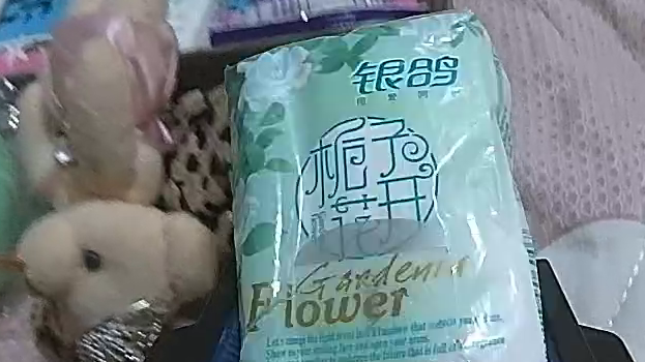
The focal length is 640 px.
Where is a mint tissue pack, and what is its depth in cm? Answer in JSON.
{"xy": [390, 317], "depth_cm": 9.0}
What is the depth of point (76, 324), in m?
0.134
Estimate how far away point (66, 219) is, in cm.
13.6
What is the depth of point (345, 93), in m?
0.111
